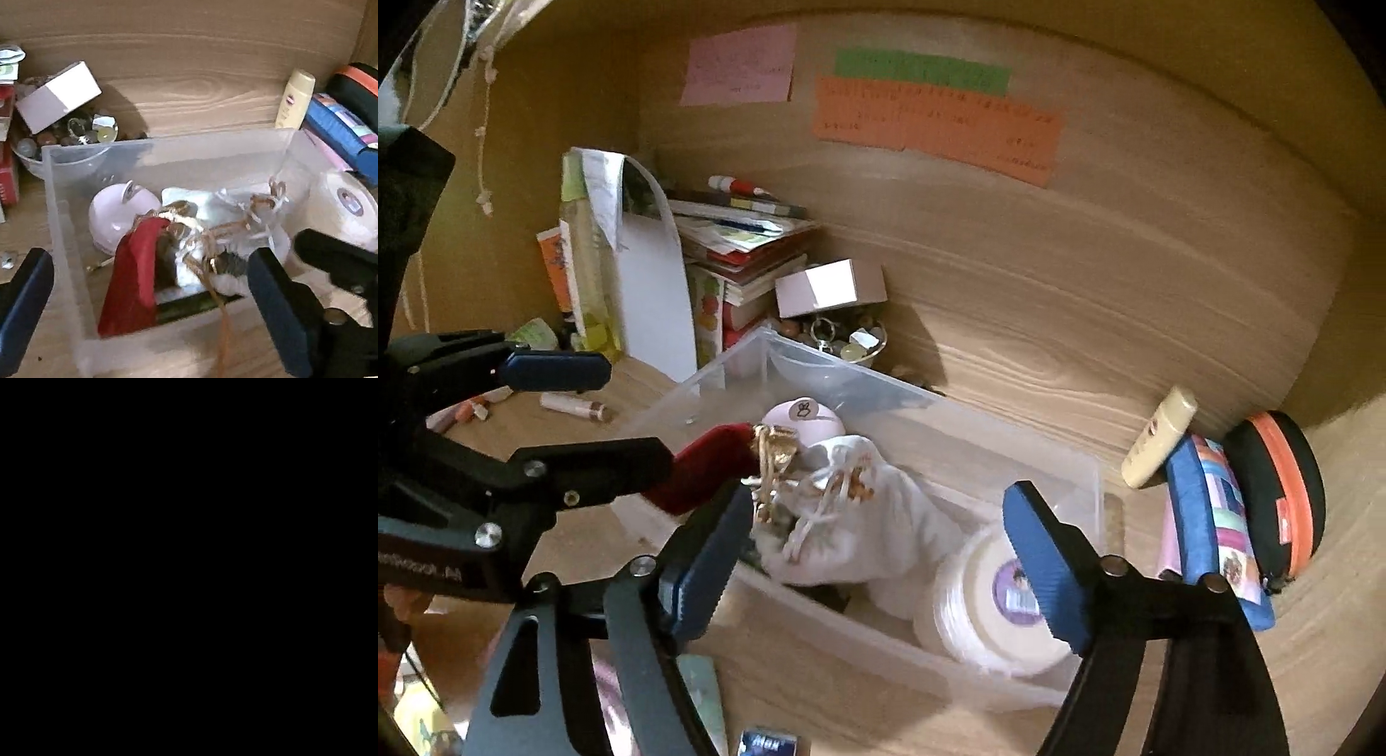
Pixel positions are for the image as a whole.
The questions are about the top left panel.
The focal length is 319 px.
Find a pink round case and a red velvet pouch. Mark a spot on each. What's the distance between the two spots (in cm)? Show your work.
Pink round case: pixel (115, 207), depth ≈ 24.4 cm
Red velvet pouch: pixel (136, 280), depth ≈ 15.9 cm
Gap across the image ≈ 3.5 cm
Depth gap = 24.4 - 15.9 = 8.5 cm
Total distance = √(gap across the image² + depth gap²) = √(3.5² + 8.5²) = 9.2 cm
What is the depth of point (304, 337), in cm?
6.6
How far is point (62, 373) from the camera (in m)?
0.179
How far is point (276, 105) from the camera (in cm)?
45.7
